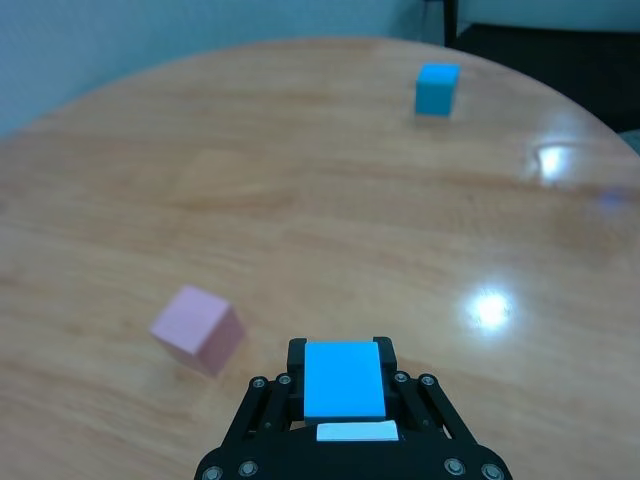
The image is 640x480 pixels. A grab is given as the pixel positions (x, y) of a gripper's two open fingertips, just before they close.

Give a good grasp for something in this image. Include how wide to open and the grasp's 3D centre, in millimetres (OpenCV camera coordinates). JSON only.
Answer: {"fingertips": [[130, 351], [281, 343]], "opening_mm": 83, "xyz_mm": [-58, 54, 205]}

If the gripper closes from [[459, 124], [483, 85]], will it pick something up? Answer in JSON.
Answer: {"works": false, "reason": "slips"}

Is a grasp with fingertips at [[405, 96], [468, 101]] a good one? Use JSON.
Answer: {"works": true}

